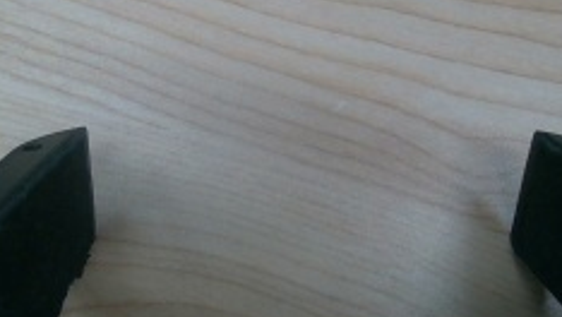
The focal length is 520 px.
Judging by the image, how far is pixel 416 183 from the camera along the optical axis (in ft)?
0.378

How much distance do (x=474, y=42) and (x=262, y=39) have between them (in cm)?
5.0

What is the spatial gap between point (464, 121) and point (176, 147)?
0.064 m

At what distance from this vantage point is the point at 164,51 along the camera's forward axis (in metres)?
0.122

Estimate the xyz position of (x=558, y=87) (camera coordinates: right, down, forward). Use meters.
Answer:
(0.063, -0.016, 0.121)

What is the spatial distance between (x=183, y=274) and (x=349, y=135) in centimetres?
4.7

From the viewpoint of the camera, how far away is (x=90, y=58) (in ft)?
0.395

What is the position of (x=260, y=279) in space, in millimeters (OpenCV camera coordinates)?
(-4, 25, 107)

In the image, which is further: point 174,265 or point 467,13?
point 467,13

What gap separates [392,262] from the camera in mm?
110

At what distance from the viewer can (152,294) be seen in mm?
105

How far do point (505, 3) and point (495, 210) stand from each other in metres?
0.053

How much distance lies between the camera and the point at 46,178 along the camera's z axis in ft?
0.243

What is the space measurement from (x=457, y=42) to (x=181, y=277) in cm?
8.3

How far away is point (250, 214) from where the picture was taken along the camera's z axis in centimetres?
11.1

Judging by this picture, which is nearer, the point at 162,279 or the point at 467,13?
the point at 162,279

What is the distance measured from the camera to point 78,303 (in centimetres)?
10.4

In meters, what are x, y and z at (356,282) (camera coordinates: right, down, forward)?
(0.015, 0.025, 0.108)

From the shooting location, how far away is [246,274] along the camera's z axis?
4.22 inches

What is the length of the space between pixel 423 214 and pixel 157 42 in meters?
0.072
